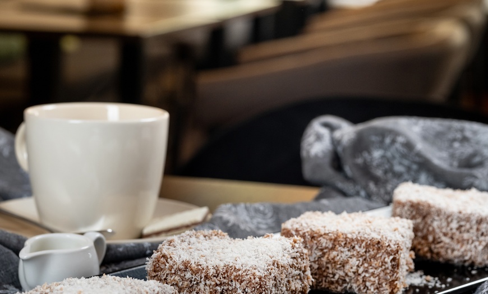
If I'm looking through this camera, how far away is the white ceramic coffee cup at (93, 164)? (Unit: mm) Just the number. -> 556
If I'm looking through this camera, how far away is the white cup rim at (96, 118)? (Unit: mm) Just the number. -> 616
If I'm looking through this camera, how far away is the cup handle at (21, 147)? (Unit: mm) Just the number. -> 619
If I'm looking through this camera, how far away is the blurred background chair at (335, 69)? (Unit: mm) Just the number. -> 1758
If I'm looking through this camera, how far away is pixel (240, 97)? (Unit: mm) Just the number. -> 1893
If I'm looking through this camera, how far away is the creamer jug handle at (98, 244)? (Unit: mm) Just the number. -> 531
